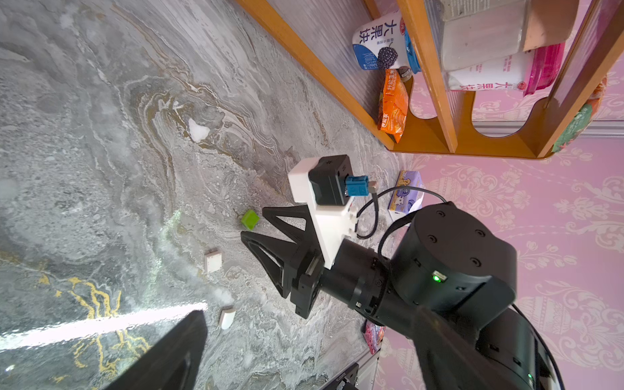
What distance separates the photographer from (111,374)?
19.2 cm

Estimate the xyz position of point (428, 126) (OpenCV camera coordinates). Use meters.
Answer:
(0.270, -0.149, 0.522)

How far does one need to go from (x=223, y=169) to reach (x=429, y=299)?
0.221 meters

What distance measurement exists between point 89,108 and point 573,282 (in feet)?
3.173

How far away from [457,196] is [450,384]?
0.817 metres

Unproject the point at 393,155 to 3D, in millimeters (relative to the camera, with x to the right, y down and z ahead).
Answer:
(234, -108, 651)

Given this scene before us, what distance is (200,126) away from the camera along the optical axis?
8.61 inches

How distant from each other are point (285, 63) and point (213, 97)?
4.52 inches

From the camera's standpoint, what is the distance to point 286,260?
0.209m

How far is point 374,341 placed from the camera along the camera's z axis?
655mm

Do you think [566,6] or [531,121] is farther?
[531,121]

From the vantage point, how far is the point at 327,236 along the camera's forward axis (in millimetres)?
201

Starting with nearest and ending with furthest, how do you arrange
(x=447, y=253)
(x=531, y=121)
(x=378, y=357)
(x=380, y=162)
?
1. (x=447, y=253)
2. (x=531, y=121)
3. (x=380, y=162)
4. (x=378, y=357)

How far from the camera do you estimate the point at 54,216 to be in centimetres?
15.2

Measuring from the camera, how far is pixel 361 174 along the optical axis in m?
0.508

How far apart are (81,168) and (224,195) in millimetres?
115

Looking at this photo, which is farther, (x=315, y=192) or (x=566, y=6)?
(x=566, y=6)

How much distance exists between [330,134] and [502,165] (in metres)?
0.648

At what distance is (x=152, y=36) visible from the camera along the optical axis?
178mm

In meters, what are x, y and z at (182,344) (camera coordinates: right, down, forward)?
(-0.045, 0.048, 0.079)

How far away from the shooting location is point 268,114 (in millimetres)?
281

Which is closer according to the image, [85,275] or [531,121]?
[85,275]

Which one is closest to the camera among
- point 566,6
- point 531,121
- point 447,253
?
point 447,253
